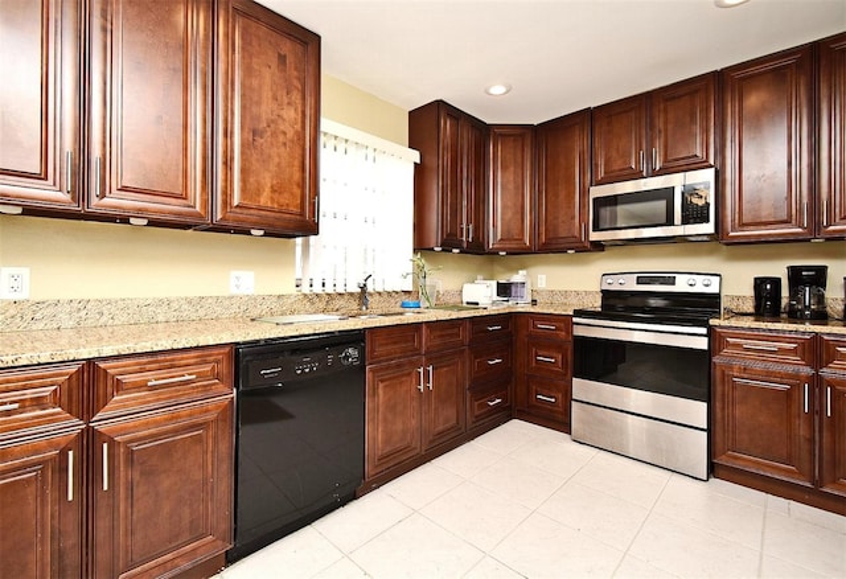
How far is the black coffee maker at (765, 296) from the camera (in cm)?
251.4
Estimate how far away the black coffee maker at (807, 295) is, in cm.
234.0
